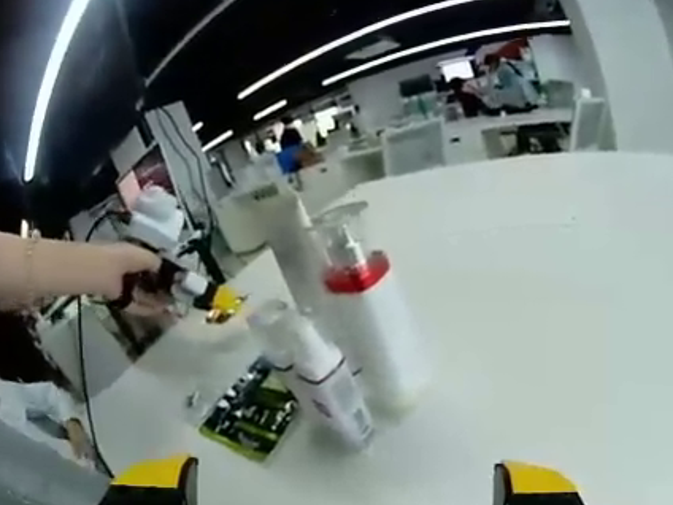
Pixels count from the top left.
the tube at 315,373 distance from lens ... 20 cm
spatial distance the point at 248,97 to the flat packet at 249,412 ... 571 cm
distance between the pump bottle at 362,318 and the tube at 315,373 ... 5 cm
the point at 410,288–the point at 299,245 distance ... 24 cm
